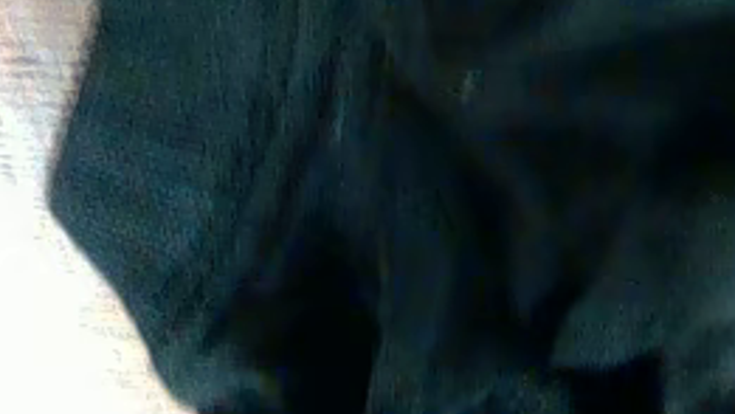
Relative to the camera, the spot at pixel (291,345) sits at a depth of 108 mm.
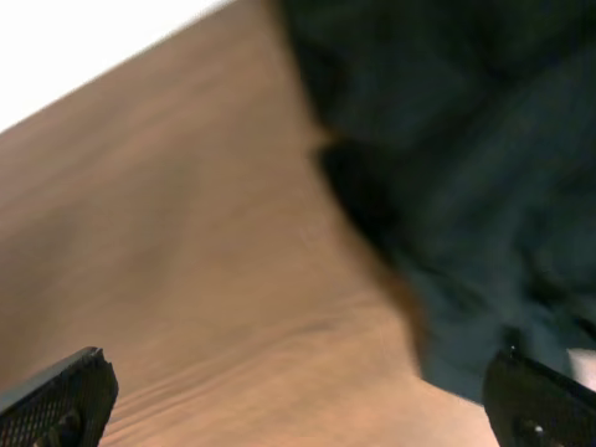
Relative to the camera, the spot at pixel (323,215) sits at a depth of 416 mm.
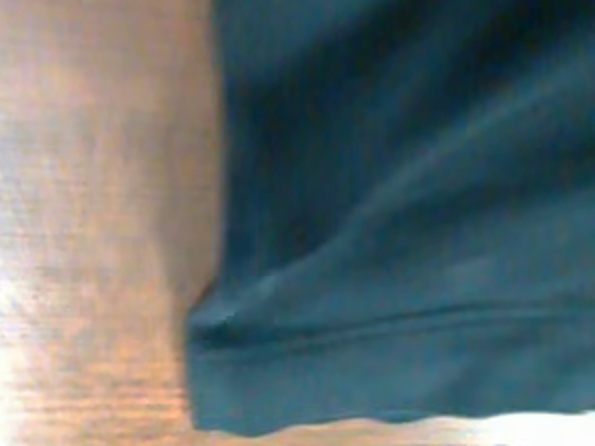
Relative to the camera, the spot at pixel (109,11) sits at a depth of 94 mm.
